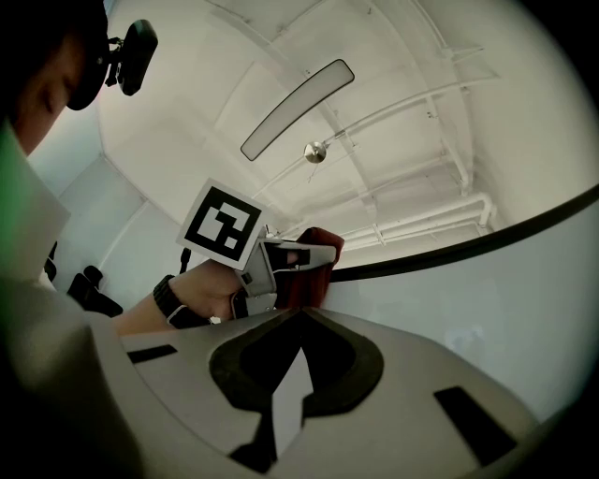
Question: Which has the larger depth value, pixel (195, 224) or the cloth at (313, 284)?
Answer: The cloth at (313, 284), I'd say.

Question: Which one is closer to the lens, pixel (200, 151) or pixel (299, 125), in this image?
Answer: Pixel (299, 125), I think.

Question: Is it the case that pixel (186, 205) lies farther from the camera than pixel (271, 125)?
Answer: Yes

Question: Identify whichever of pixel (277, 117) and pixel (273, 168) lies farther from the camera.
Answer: The farther one is pixel (273, 168).

